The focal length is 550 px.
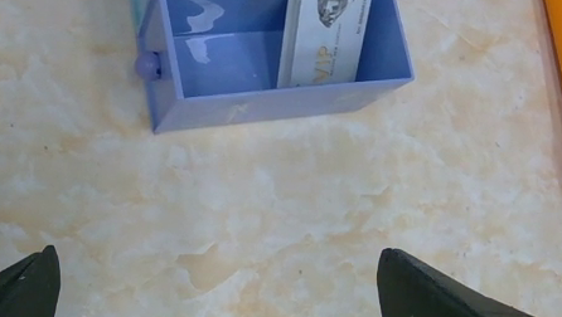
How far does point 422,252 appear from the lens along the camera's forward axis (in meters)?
0.43

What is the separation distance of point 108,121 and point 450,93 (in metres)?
0.29

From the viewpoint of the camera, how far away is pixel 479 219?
462mm

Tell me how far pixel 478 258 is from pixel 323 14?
23.0cm

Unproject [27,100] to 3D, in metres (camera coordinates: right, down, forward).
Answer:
(-0.169, -0.039, 0.348)

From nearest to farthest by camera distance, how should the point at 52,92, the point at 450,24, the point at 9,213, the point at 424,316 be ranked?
the point at 424,316 < the point at 9,213 < the point at 52,92 < the point at 450,24

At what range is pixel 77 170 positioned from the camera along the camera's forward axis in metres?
0.35

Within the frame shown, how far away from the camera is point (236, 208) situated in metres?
0.38

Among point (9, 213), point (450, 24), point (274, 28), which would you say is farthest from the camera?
point (450, 24)

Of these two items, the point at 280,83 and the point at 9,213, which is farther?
the point at 280,83

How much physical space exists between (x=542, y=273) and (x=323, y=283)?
201mm

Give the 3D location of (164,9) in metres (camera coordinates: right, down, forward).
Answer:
(-0.069, -0.087, 0.319)

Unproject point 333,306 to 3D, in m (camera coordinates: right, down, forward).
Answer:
(0.037, 0.107, 0.392)

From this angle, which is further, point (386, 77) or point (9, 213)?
point (386, 77)

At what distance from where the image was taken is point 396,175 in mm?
442

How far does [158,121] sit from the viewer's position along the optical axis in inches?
14.13

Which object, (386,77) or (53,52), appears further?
(386,77)

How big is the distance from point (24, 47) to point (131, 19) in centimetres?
7.8

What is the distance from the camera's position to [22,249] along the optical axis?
32.2 centimetres

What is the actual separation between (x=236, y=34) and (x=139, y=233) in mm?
165

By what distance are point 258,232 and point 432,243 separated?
144 millimetres

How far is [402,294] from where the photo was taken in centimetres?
13.2

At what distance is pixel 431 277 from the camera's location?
121 millimetres
